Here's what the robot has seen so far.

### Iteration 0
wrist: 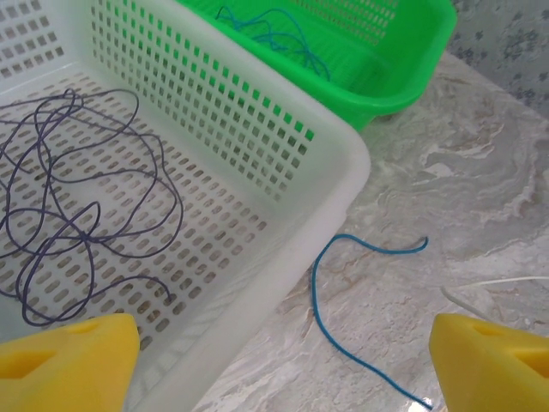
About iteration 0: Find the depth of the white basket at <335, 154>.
0.232 m

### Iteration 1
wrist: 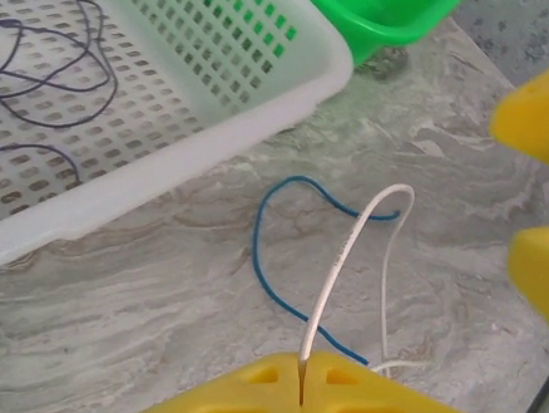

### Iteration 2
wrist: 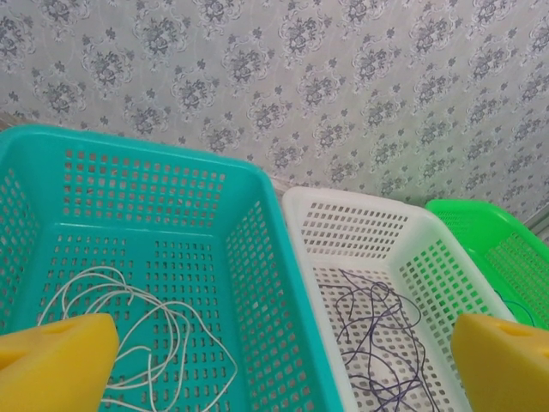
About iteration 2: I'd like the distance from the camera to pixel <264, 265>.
0.347 m
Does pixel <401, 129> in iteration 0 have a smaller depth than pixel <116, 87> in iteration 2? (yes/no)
yes
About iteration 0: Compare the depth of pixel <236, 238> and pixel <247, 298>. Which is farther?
pixel <236, 238>
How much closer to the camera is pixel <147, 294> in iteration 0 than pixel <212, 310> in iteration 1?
0.042 m
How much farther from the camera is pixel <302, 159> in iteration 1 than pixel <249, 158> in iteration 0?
0.091 m
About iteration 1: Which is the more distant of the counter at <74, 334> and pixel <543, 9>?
pixel <543, 9>
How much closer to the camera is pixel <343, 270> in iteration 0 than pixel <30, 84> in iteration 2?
0.162 m
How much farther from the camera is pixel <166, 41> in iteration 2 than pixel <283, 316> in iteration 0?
0.175 m
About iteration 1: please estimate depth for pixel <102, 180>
0.182 m
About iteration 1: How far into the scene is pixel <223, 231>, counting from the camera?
0.317 m
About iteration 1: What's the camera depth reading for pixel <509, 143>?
0.188 m
